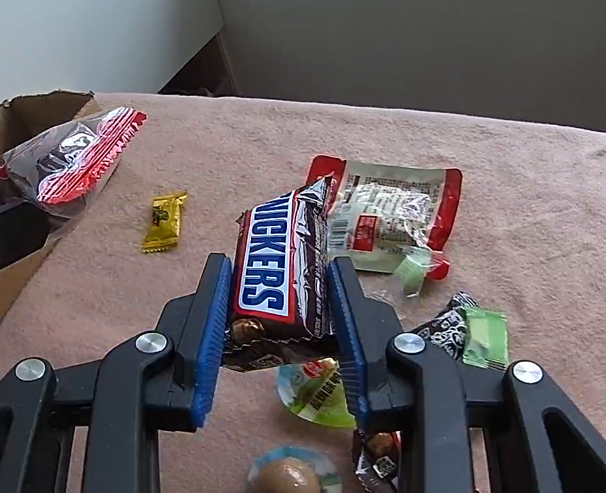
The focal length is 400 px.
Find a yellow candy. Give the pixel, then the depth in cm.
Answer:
(165, 221), 26.0 cm

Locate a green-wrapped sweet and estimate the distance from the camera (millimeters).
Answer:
[484, 333], 177 millimeters

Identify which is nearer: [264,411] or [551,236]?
[264,411]

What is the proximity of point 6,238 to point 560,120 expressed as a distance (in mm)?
878

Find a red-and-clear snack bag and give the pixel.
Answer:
(393, 219)

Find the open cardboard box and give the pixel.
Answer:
[12,138]

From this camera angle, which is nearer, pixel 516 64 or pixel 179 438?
pixel 179 438

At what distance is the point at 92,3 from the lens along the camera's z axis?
1.464 feet

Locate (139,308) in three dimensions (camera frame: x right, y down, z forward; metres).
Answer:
(-0.098, 0.041, 0.231)

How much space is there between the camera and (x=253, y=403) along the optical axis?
7.47 inches

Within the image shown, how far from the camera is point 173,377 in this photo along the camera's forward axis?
0.253 feet

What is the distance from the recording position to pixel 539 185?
23.4cm

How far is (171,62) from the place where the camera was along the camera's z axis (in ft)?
2.147

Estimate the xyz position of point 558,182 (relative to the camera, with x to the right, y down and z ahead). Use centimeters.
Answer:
(17.5, -3.4, 23.2)

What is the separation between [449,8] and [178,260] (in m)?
0.630

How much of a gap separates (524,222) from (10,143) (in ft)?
1.547

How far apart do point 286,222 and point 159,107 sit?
29.5 centimetres

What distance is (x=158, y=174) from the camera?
0.299m

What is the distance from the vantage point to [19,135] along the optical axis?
0.344 metres

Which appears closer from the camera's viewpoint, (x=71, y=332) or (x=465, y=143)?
(x=71, y=332)

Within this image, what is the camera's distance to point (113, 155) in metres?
0.117
